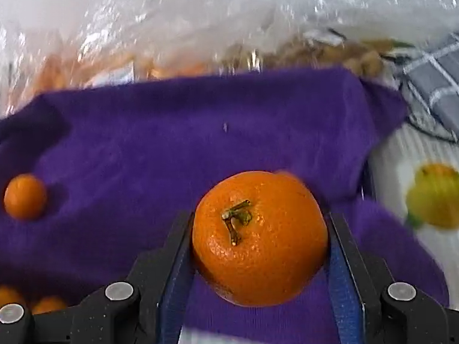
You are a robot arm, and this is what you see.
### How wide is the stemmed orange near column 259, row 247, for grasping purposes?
Roughly 3.9cm

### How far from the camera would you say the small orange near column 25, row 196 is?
Roughly 25.1cm

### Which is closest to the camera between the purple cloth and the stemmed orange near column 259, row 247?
The stemmed orange

